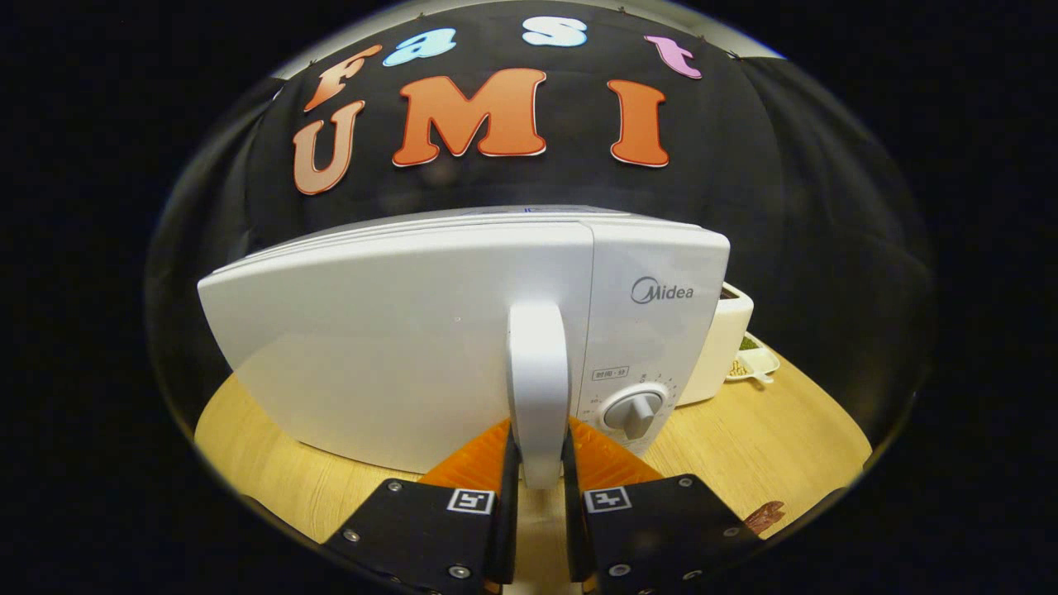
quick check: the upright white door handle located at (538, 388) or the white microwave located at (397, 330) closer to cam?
the upright white door handle
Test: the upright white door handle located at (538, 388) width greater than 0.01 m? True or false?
true
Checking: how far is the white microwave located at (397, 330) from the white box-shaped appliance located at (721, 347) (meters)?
around 0.293 m
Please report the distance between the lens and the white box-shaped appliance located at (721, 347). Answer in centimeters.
around 23.9 cm
